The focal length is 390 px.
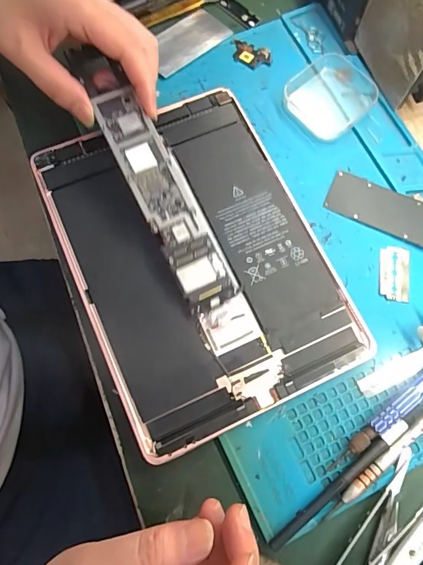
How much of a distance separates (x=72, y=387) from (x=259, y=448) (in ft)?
1.029

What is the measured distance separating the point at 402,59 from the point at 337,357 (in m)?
0.251

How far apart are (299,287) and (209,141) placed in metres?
0.143

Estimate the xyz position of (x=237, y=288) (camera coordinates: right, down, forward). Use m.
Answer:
(0.020, 0.004, 0.284)

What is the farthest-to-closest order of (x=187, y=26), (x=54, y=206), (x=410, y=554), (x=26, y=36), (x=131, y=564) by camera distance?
(x=187, y=26), (x=54, y=206), (x=26, y=36), (x=410, y=554), (x=131, y=564)

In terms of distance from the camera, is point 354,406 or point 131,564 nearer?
point 131,564

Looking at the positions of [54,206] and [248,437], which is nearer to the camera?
[248,437]

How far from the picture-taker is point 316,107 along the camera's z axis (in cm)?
33.2

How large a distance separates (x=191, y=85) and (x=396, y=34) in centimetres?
17.0

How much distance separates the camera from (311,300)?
0.925ft

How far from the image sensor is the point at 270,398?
0.861 ft

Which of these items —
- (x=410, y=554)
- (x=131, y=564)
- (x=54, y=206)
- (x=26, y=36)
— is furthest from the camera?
(x=54, y=206)

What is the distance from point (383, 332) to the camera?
0.276 meters

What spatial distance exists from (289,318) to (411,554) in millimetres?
164

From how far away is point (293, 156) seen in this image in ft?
1.050

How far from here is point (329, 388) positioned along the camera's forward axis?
0.869ft

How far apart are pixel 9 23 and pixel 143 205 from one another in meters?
0.139

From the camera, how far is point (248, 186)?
31.0cm

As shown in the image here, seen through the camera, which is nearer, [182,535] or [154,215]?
[182,535]

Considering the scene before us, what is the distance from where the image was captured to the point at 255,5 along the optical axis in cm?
37.4

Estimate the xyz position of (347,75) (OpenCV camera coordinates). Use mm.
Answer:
(119, -179, 339)

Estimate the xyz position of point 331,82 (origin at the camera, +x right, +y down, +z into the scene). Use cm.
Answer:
(10.5, -17.3, 33.9)

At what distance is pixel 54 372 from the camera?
49.1 centimetres
